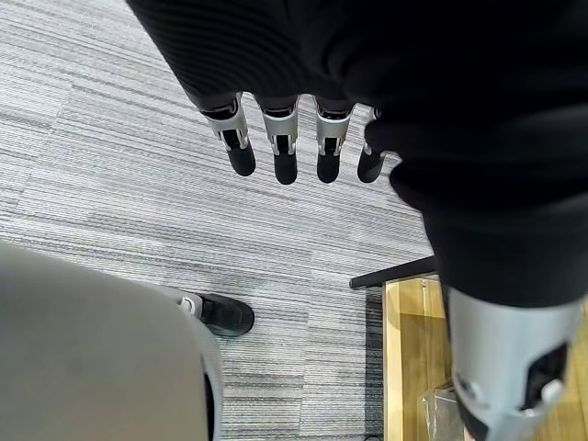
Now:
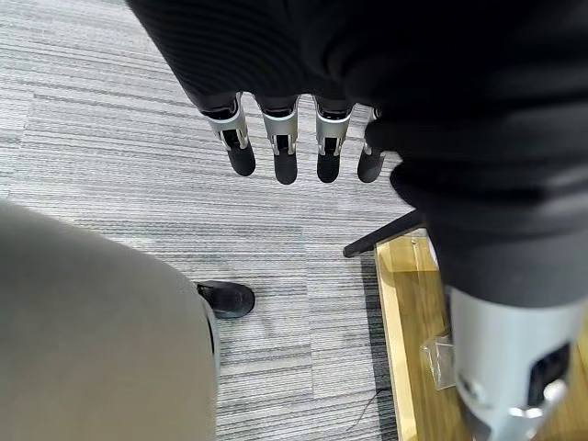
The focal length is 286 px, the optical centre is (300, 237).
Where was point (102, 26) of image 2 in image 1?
hidden
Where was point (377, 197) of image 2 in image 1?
[390, 233]
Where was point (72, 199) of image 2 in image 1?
[90, 192]
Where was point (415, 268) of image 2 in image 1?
[422, 313]
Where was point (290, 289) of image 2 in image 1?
[291, 314]
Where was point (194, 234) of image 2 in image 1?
[204, 244]
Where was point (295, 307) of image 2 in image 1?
[293, 334]
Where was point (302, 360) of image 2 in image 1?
[293, 392]
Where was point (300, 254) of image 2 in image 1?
[306, 279]
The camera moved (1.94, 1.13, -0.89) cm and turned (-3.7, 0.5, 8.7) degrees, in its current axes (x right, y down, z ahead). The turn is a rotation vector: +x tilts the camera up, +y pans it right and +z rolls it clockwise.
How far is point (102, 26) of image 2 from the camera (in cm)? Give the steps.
In image 1: hidden, so can't triangulate
Depth by eye ~ 65.3 cm
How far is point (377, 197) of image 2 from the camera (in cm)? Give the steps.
In image 1: (390, 233)
Lens distortion: small
With the camera's turn undone = (390, 233) rotated by (3.7, -0.5, -8.7) degrees = (385, 201)
Disparity in x = 385 - 377 = 8 px, too small to triangulate
Depth by eye ~ 76.5 cm
